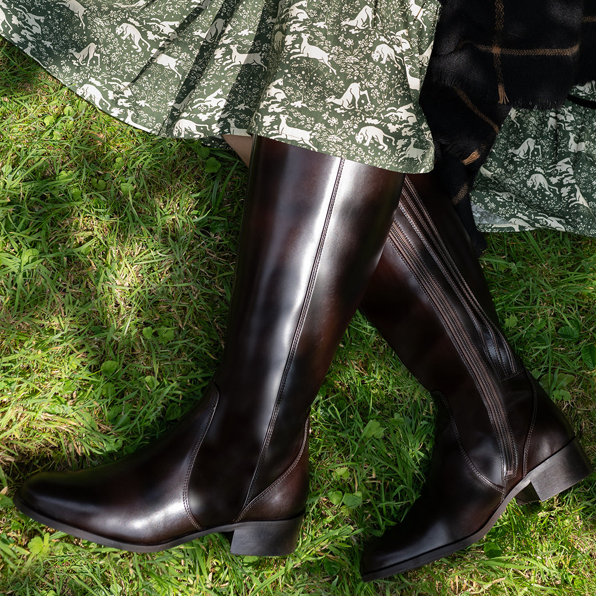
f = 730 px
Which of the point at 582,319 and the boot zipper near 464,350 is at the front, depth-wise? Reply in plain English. Depth-wise, of the point at 582,319 and the boot zipper near 464,350, the nearer is the boot zipper near 464,350.
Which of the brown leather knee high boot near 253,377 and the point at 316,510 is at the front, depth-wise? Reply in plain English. Depth-wise, of the brown leather knee high boot near 253,377 and the point at 316,510, the nearer is the brown leather knee high boot near 253,377.
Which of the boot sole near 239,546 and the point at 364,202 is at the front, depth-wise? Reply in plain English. Depth-wise, of the boot sole near 239,546 and the point at 364,202, the nearer is the point at 364,202.
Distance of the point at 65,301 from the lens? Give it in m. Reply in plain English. In this image, the depth of the point at 65,301 is roughly 0.842 meters.
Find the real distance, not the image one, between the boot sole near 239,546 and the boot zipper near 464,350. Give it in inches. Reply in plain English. A string stretched from the boot sole near 239,546 to the boot zipper near 464,350 would measure 12.3 inches.
